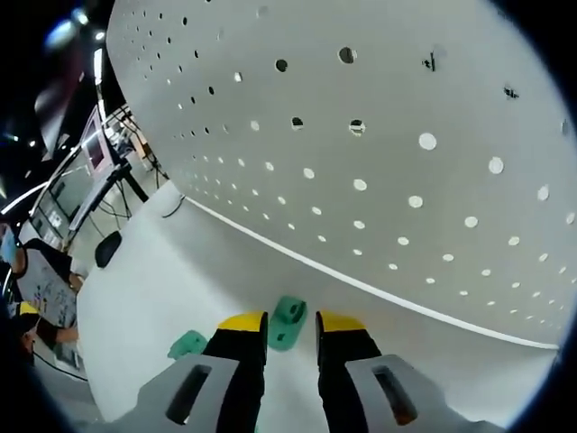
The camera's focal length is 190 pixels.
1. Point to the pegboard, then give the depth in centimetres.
(380,144), 5.6 cm
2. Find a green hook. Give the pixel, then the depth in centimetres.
(288,322), 13.6 cm
